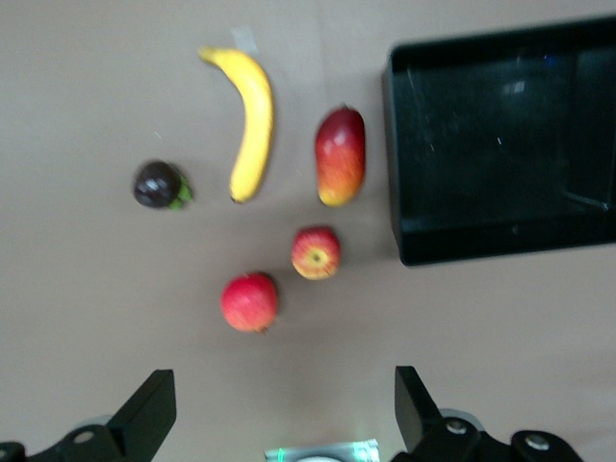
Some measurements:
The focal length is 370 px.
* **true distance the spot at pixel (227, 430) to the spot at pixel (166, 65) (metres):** 0.575
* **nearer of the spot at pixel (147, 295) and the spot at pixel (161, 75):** spot at pixel (161, 75)
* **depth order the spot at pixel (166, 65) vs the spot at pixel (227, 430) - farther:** spot at pixel (227, 430)
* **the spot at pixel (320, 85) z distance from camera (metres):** 0.471
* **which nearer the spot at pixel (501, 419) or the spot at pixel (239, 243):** spot at pixel (239, 243)
